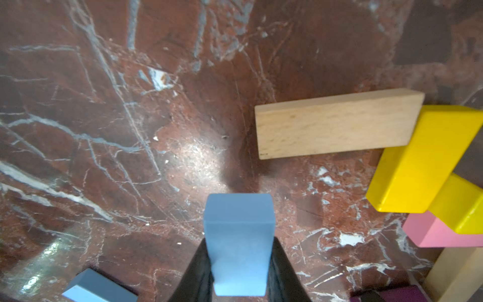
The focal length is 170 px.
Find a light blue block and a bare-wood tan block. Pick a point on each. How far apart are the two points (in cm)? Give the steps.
Light blue block: at (239, 219), depth ≈ 6.7 cm
Bare-wood tan block: at (361, 121), depth ≈ 8.1 cm
Offset in the image plane ≈ 7.0 cm
Depth offset = 8.1 − 6.7 = 1.4 cm
Straight-line distance = √(offset in the image plane² + depth offset²) = √(7.0² + 1.4²) = 7.1 cm
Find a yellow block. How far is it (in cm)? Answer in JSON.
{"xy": [415, 168], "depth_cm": 9.1}
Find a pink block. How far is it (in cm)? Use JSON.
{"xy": [428, 232], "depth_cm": 11.0}
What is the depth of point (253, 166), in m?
0.109
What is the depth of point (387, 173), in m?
0.098
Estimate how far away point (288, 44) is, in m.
0.080
